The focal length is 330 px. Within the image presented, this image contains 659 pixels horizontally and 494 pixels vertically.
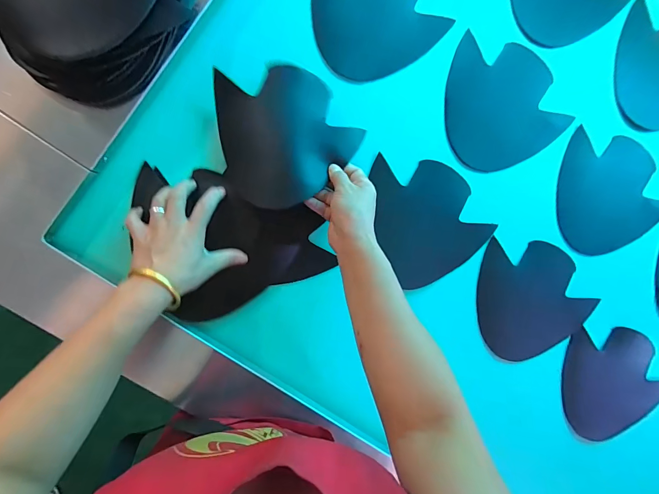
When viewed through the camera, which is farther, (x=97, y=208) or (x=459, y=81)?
(x=459, y=81)

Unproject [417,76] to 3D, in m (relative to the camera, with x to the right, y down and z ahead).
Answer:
(0.129, -0.250, 0.483)

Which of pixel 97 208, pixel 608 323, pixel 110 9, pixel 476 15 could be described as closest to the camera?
pixel 110 9

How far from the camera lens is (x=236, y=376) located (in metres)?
0.523

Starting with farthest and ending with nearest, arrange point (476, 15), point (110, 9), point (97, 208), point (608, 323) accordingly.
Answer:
point (608, 323) → point (476, 15) → point (97, 208) → point (110, 9)

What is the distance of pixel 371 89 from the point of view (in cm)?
47.0

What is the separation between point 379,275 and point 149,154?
344 mm

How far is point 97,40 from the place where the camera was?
37.5 centimetres

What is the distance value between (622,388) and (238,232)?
0.682m

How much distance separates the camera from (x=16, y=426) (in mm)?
276

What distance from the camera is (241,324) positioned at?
0.463 meters

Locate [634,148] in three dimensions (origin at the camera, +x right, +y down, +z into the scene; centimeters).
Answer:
(47.9, -15.5, 51.9)

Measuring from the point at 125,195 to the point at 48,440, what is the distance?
0.948ft

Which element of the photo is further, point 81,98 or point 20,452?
point 81,98

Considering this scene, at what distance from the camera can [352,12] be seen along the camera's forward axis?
0.471 m

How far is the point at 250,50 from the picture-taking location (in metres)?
0.441

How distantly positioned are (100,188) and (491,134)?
566 mm

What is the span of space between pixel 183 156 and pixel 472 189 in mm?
420

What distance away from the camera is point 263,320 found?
46.8cm

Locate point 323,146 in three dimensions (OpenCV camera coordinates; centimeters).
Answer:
(-0.7, -13.3, 43.8)

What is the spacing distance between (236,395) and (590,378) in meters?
0.578

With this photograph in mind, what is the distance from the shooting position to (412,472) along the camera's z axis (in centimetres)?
30.0
